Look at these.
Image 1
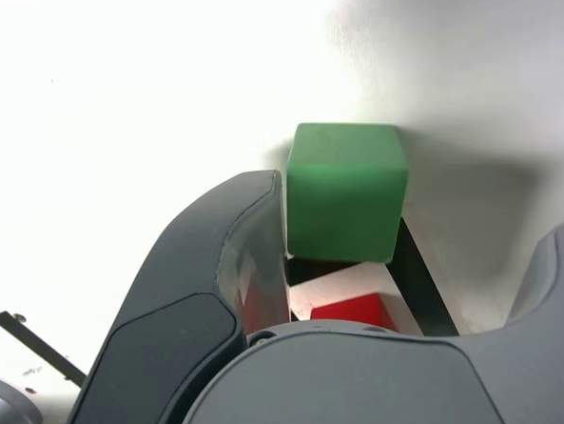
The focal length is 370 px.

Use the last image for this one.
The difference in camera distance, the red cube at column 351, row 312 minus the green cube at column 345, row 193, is 3.2 inches.
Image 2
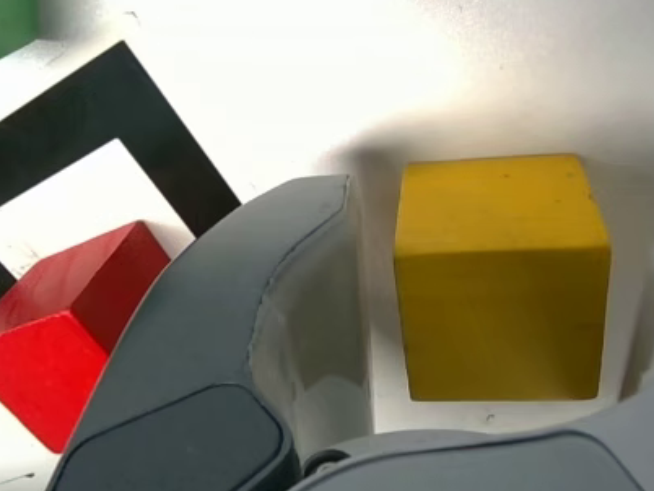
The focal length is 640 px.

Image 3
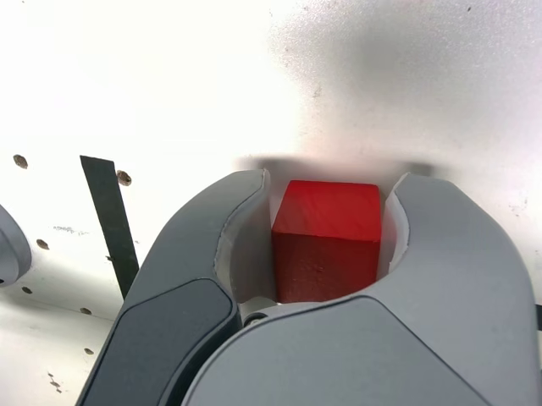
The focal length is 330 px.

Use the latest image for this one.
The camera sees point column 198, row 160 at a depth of 6.3 inches.
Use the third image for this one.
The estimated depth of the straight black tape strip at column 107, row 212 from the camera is 7.6 inches.
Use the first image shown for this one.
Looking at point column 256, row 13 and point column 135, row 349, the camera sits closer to point column 135, row 349.
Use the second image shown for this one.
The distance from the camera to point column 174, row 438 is 2.8 inches.
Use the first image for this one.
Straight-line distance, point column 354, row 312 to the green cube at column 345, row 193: 4.0 inches.
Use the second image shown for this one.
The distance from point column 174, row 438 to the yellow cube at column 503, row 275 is 2.6 inches.
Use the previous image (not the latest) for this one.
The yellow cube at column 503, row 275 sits 4.5 inches from the camera.
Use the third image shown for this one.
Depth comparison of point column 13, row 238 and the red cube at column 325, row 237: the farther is point column 13, row 238.
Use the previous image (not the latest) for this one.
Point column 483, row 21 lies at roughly 5.3 inches from the camera.
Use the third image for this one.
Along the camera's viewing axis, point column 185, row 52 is 5.2 inches out.
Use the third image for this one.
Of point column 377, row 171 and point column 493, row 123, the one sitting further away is point column 377, row 171.
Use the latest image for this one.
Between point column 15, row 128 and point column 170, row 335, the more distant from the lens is point column 15, row 128.
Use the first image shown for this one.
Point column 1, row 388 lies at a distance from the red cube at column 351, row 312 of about 12.2 inches.
